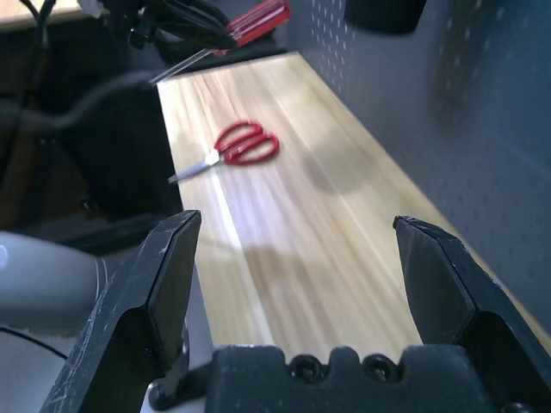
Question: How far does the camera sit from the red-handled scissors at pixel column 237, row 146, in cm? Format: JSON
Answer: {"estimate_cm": 51.0}

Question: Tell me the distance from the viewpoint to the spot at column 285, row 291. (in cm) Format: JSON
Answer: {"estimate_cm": 35.2}

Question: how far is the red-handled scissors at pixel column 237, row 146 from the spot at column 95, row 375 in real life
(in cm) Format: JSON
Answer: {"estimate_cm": 45.9}

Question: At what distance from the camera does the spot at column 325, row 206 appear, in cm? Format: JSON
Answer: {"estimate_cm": 42.6}

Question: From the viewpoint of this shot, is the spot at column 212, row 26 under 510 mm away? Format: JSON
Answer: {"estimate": true}

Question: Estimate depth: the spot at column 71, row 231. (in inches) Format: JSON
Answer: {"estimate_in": 46.9}

